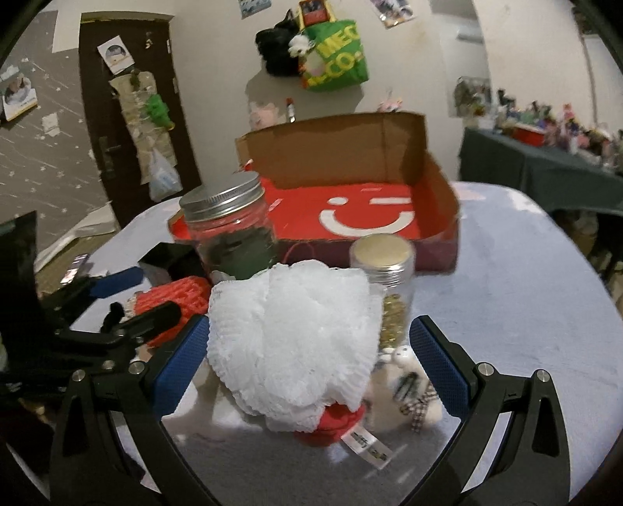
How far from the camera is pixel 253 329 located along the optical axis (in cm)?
9.9

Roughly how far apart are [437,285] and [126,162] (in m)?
1.541

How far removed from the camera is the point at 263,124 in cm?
126.6

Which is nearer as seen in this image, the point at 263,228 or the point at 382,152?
the point at 263,228

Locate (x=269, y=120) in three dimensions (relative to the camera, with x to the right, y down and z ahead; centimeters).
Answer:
(-23.3, -75.1, 126.3)

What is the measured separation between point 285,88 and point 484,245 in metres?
1.388

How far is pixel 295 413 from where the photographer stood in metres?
0.088

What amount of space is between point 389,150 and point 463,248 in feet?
0.775

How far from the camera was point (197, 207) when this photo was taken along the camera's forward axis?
125mm

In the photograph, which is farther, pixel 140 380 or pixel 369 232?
pixel 369 232

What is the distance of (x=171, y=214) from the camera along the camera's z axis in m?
0.518

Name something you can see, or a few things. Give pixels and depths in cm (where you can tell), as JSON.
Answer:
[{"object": "white foam net", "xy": [292, 346]}, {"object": "small plush", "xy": [413, 389], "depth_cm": 11.9}, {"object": "tag", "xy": [368, 447], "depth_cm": 9.4}, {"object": "pale blue cloth", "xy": [526, 311]}, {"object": "gold-lidded jar", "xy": [386, 280], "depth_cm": 12.9}]

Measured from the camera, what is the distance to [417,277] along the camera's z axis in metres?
0.216

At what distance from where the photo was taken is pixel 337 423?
0.104m

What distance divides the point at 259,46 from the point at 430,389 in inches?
54.41

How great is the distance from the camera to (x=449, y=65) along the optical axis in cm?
83.9

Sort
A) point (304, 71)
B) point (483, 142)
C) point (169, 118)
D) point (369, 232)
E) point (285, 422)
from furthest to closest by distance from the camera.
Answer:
point (169, 118), point (304, 71), point (483, 142), point (369, 232), point (285, 422)

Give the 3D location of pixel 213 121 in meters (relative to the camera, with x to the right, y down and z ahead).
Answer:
(-0.669, -0.891, 1.421)
